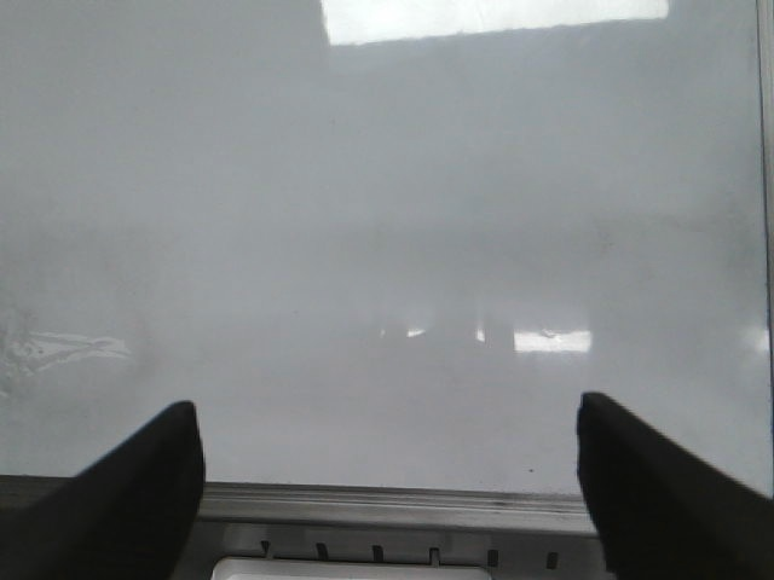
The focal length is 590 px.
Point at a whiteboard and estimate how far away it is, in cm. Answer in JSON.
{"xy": [362, 181], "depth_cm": 31.3}
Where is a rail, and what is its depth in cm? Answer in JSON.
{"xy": [399, 503], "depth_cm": 30.6}
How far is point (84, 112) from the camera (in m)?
0.33
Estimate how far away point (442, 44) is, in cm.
30.9
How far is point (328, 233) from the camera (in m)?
0.32
